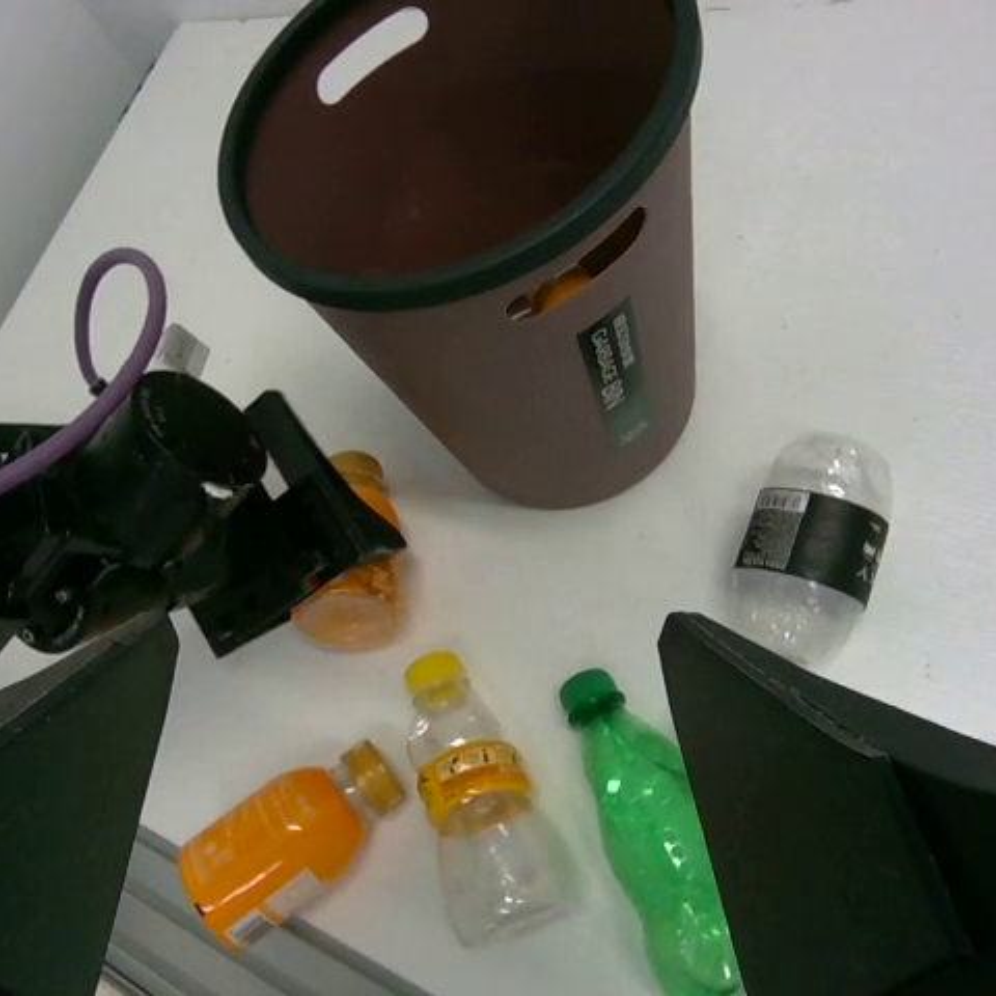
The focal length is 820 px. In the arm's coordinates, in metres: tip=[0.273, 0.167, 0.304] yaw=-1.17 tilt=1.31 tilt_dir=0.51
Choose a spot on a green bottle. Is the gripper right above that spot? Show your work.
Green bottle: at (656, 851)
Going straight down, the gripper lands at: (636, 791)
Offset right in the image ≈ 0.006 m
Offset up in the image ≈ -0.026 m
Image right, in the arm's axes = (cos(yaw), sin(yaw)) = (cos(-1.17), sin(-1.17)) = (0.390, -0.921)
Image up, in the arm's axes = (-sin(yaw), cos(yaw)) = (0.921, 0.390)
Move = offset right × image right + offset up × image up = 0.006 × (0.390, -0.921) + (-0.026) × (0.921, 0.390) = (-0.022, -0.016) m
New position = tip + move = (0.273, 0.167) + (-0.022, -0.016) = (0.251, 0.151) m
Length of the move = √((-0.022)² + (-0.016)²) = 0.027 m
Lined up (within 0.02 m)? 0.027 ≥ 0.02, so no
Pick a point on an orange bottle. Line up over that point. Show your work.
Orange bottle: at (353, 613)
Going straight down, the gripper lands at: (636, 791)
Offset right in the image ≈ -0.140 m
Offset up in the image ≈ 0.098 m
Image right, in the arm's axes = (cos(yaw), sin(yaw)) = (cos(-1.17), sin(-1.17)) = (0.390, -0.921)
Image up, in the arm's axes = (-sin(yaw), cos(yaw)) = (0.921, 0.390)
Move = offset right × image right + offset up × image up = -0.140 × (0.390, -0.921) + 0.098 × (0.921, 0.390) = (0.036, 0.167) m
New position = tip + move = (0.273, 0.167) + (0.036, 0.167) = (0.309, 0.334) m
Length of the move = √(0.036² + 0.167²) = 0.171 m
Already lined up (within 0.02 m)? 0.171 ≥ 0.02, so no
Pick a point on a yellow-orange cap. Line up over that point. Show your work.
Yellow-orange cap: at (440, 665)
Going straight down, the gripper lands at: (636, 791)
Offset right in the image ≈ -0.098 m
Offset up in the image ≈ 0.071 m
Image right, in the arm's axes = (cos(yaw), sin(yaw)) = (cos(-1.17), sin(-1.17)) = (0.390, -0.921)
Image up, in the arm's axes = (-sin(yaw), cos(yaw)) = (0.921, 0.390)
Move = offset right × image right + offset up × image up = -0.098 × (0.390, -0.921) + 0.071 × (0.921, 0.390) = (0.027, 0.118) m
New position = tip + move = (0.273, 0.167) + (0.027, 0.118) = (0.300, 0.285) m
Length of the move = √(0.027² + 0.118²) = 0.121 m
Already lined up (within 0.02 m)? 0.121 ≥ 0.02, so no
